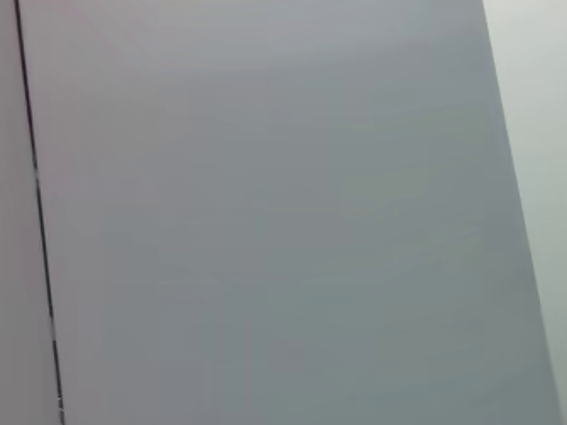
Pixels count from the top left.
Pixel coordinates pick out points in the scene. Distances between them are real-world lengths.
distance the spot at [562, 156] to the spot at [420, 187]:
1338 millimetres
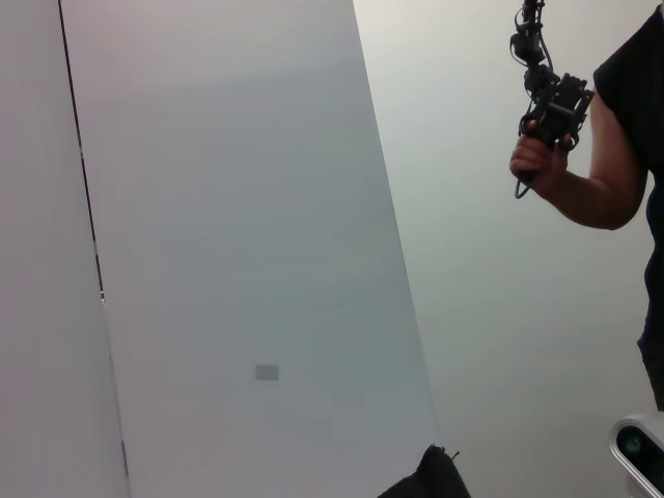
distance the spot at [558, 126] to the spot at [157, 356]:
661 millimetres
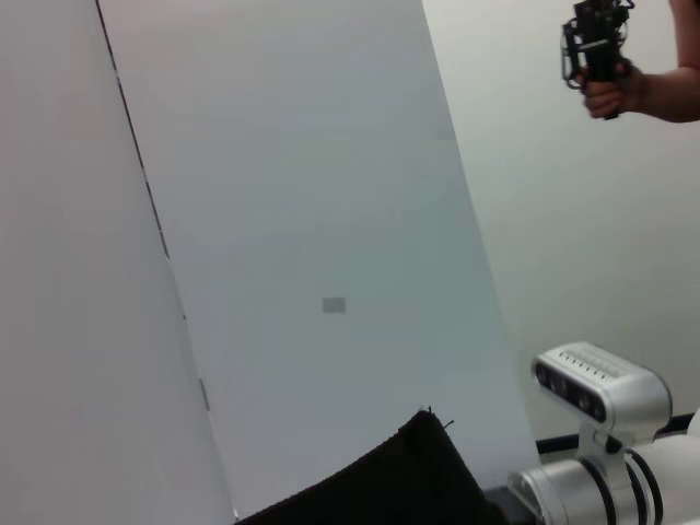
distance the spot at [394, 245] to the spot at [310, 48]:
268 millimetres
